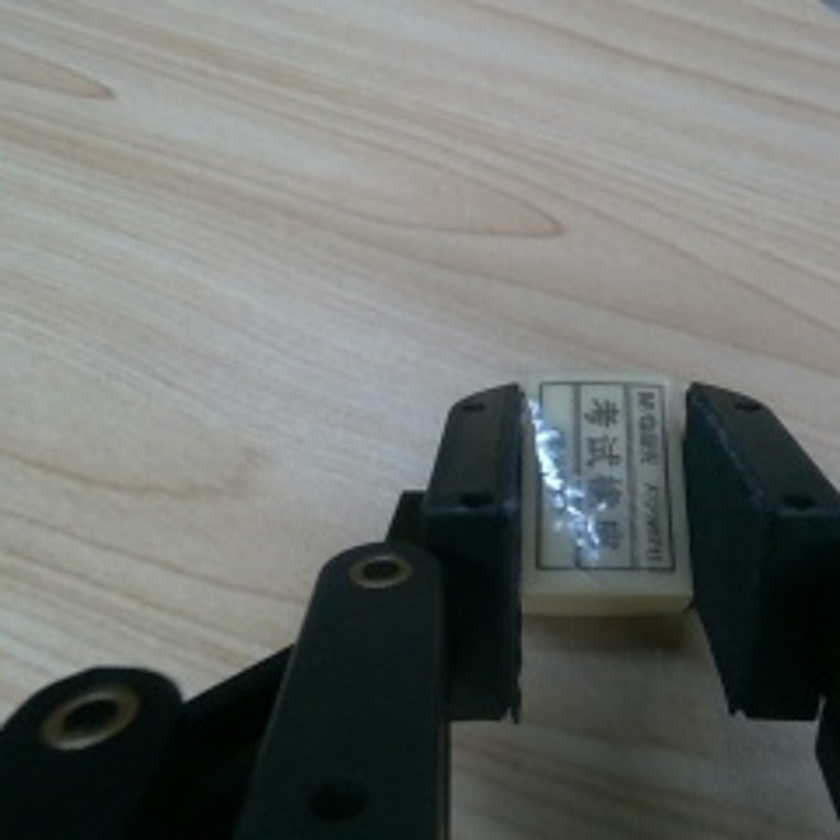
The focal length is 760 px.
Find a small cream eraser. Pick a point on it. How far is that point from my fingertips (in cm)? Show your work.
Where the fingertips would meet: at (587, 463), depth: about 11.2 cm
Small cream eraser: at (603, 418), depth: about 9.4 cm
Ahead = object depth - fingertip depth = 9.4 - 11.2 = -1.8 cm
Right of the fingertips: about 0.1 cm
Down from the fingertips: about -0.7 cm
Distance = sqrt(ahead^2 + right^2 + down^2) = sqrt((-1.8)^2 + 0.1^2 + (-0.7)^2) = 1.9 cm
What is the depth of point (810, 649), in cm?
7.4
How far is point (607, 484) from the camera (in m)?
0.090
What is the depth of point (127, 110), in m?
0.152
